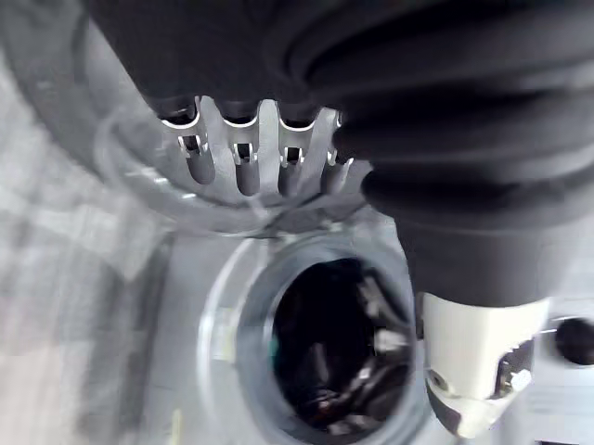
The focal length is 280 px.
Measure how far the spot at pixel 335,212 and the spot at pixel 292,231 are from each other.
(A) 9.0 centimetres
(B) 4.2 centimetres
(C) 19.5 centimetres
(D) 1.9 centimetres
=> A
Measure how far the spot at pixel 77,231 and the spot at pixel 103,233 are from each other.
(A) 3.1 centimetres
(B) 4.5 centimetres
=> B
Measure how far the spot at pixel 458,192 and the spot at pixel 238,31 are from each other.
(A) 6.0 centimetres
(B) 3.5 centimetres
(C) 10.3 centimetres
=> A
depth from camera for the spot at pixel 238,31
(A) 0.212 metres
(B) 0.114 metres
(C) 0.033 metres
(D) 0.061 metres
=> D
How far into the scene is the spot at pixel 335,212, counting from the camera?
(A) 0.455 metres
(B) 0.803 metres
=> A
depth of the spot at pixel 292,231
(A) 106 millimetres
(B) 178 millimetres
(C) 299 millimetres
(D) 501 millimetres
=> D
